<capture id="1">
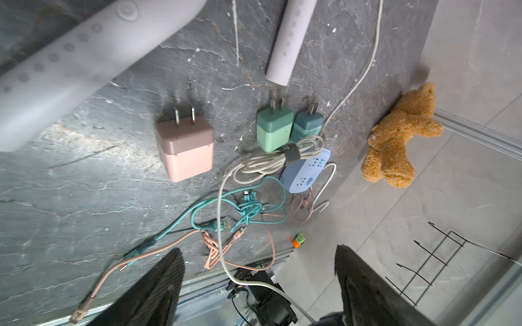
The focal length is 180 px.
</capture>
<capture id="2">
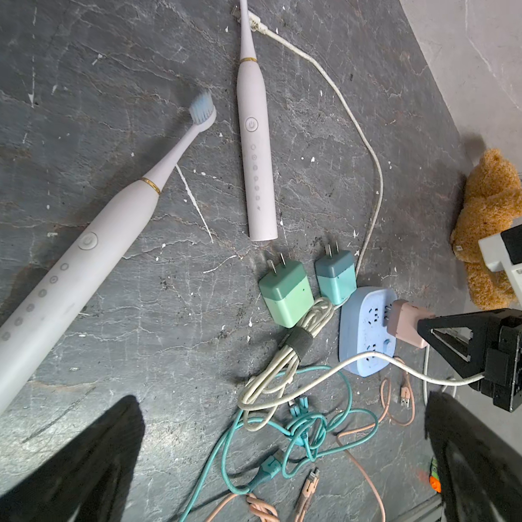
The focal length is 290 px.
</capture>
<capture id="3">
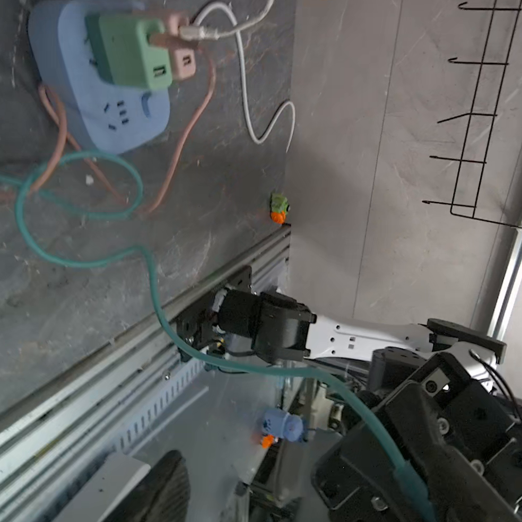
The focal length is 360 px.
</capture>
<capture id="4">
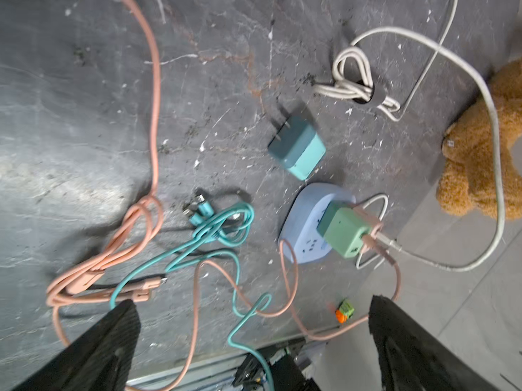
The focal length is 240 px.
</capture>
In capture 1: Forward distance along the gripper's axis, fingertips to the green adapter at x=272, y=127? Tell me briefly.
That'd be 13.6cm.

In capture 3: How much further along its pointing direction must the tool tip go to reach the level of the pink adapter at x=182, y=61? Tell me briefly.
Looks like 24.6cm.

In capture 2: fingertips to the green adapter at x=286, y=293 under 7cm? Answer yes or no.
no

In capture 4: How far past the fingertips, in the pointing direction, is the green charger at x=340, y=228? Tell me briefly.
14.8cm from the fingertips.

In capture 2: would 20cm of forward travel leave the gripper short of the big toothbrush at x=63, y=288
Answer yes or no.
no

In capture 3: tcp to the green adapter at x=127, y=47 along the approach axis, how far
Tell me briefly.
That'd be 20.9cm.

